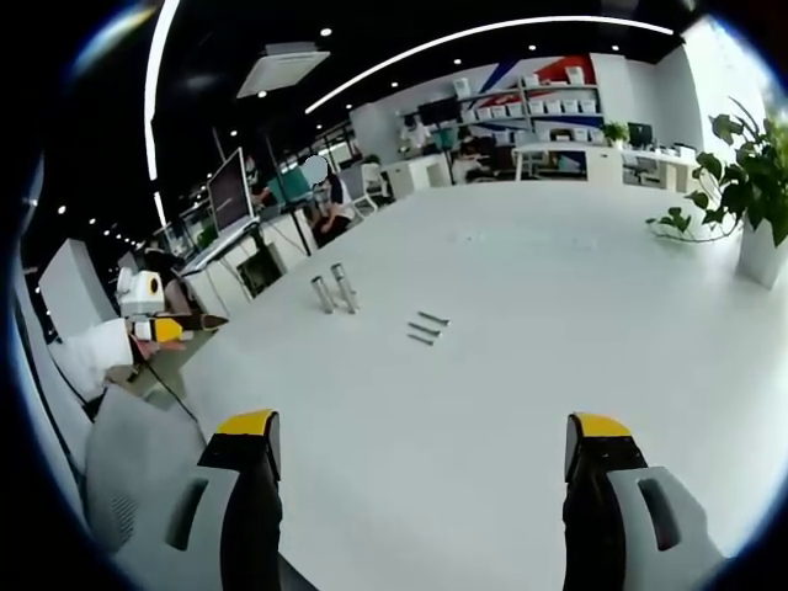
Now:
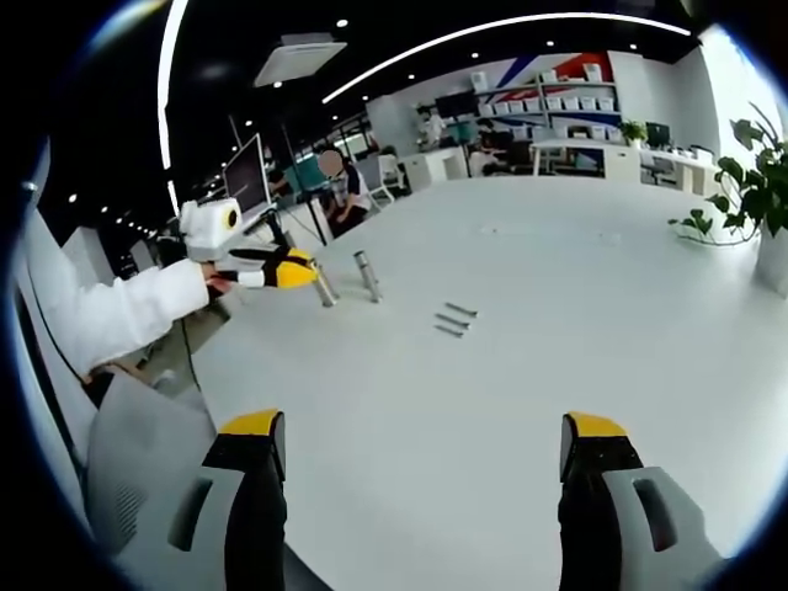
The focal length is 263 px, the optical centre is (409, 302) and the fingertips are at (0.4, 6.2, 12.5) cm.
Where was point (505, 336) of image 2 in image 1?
[476, 343]
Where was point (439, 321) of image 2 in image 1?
[412, 330]
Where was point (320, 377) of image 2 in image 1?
[301, 385]
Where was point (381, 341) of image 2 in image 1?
[356, 351]
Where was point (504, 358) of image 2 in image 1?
[474, 364]
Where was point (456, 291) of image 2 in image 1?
[430, 298]
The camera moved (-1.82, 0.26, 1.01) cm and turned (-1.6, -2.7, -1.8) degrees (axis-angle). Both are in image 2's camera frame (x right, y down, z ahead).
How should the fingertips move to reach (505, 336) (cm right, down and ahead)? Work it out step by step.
Match in image 1: (476, 343)
Lens distortion: too large to triangulate
Depth by eye ≈ 27.5 cm
Right of the camera ≈ 10.5 cm
Down from the camera ≈ 3.8 cm
From the fingertips = (right, down, depth) - fingertips = (10.5, 3.8, 27.5) - (0.4, 6.2, 12.5) = (10.1, -2.4, 15.0) cm
Between the fingers? no
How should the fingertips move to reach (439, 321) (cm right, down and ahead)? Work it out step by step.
Match in image 1: (412, 330)
Lens distortion: too large to triangulate
Depth by eye ≈ 32.8 cm
Right of the camera = (x - centre x) * depth / focal length = (439 - 409) * 32.8 / 263 = 3.7 cm
Down from the camera = (y - centre y) * depth / focal length = (321 - 302) * 32.8 / 263 = 2.4 cm
From the fingertips = (right, down, depth) - fingertips = (3.7, 2.4, 32.8) - (0.4, 6.2, 12.5) = (3.3, -3.8, 20.3) cm
Between the fingers? no
